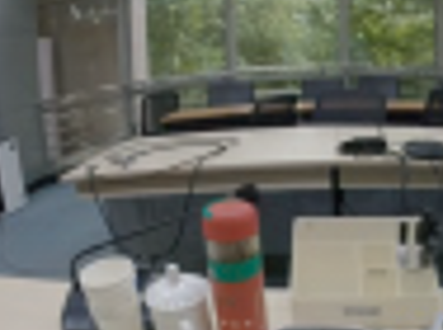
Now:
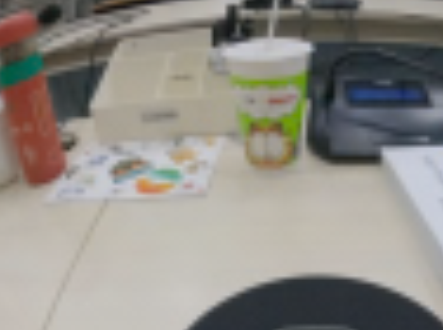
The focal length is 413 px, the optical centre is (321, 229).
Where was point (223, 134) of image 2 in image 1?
[417, 327]
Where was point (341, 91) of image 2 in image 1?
out of view
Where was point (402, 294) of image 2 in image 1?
out of view
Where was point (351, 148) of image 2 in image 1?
out of view
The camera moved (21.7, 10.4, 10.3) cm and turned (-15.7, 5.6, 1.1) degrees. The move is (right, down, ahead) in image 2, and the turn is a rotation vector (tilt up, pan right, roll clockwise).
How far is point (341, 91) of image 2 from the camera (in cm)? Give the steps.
Match in image 1: out of view, so can't triangulate
Depth ≈ 51.1 cm
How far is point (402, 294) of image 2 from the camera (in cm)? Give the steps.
Match in image 1: out of view, so can't triangulate
Depth ≈ 30.7 cm
